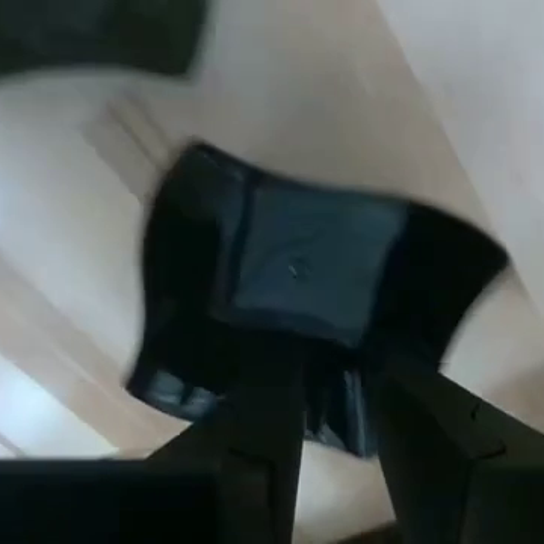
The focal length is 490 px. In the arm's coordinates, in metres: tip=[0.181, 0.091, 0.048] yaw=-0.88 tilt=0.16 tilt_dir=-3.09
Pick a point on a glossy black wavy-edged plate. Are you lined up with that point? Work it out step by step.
Glossy black wavy-edged plate: at (337, 277)
Going straight down, the gripper lands at: (338, 262)
Offset right in the picture ≈ 0.000 m
Offset up in the picture ≈ -0.004 m
Picture right, in the arm's axes = (cos(yaw), sin(yaw)) = (cos(-0.88), sin(-0.88)) = (0.637, -0.771)
Picture up, in the arm's axes = (-sin(yaw), cos(yaw)) = (0.771, 0.637)
Move = offset right * picture right + offset up * picture up = 0.000 * (0.637, -0.771) + (-0.004) * (0.771, 0.637) = (-0.003, -0.003) m
Target = tip + move = (0.181, 0.091) + (-0.003, -0.003) = (0.178, 0.088) m
Length of the move = sqrt((-0.003)^2 + (-0.003)^2) = 0.004 m
Lined up (within 0.02 m)? 0.004 < 0.02, so yes
